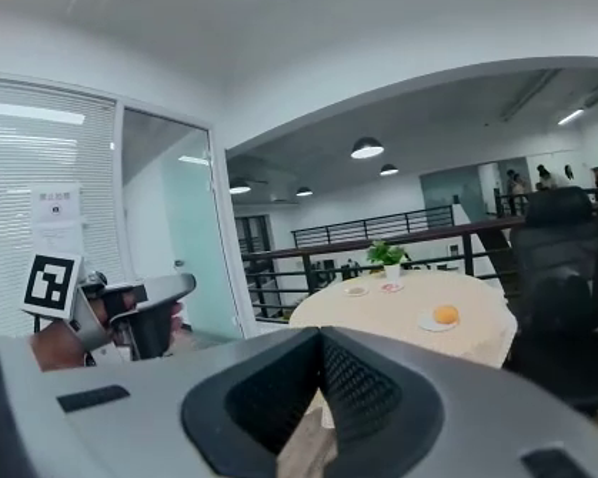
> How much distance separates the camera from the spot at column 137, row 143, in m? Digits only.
1.461
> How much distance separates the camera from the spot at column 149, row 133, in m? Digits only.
1.541
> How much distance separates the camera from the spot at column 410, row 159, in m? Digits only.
5.523
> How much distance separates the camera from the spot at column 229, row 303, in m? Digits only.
2.087
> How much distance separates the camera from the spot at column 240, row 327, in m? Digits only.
2.061
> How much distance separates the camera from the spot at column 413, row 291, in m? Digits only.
1.009
